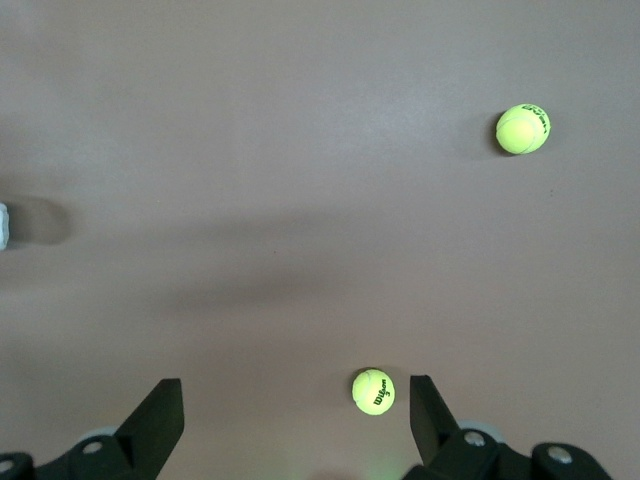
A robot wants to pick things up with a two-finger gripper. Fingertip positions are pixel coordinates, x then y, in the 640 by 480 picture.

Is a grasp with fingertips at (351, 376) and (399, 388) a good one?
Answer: Yes

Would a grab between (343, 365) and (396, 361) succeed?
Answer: No

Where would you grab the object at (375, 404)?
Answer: [[347, 392], [399, 386]]

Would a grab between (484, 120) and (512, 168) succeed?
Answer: No

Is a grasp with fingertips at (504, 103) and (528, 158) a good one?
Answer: Yes

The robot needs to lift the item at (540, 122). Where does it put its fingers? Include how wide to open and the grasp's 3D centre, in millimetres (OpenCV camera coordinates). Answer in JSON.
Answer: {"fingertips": [[518, 97], [521, 160]], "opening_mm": 85, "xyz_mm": [274, -155, 532]}

